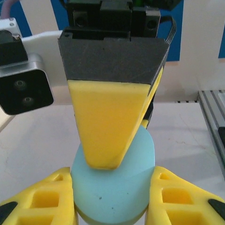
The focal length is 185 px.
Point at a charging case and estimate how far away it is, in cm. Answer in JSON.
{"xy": [114, 194], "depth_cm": 7.7}
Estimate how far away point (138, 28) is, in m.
0.121
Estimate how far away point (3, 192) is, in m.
0.463
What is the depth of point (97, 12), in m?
0.114
